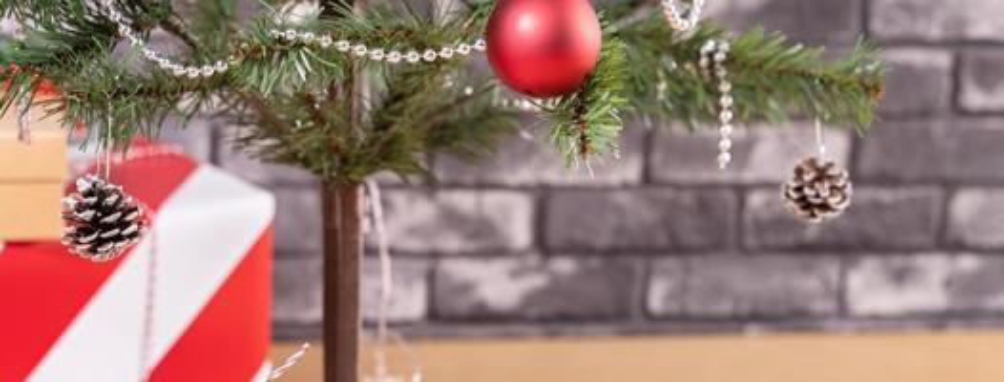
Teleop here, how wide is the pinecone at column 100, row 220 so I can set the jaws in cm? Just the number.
4
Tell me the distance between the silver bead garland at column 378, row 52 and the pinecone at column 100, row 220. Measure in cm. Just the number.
17
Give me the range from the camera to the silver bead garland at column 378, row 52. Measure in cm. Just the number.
103
